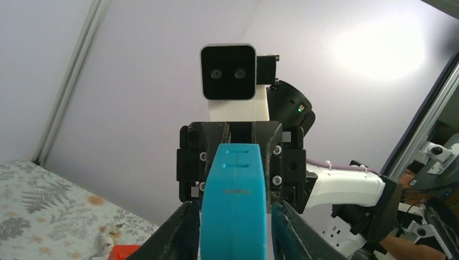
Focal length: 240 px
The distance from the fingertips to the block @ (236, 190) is 34 millimeters.
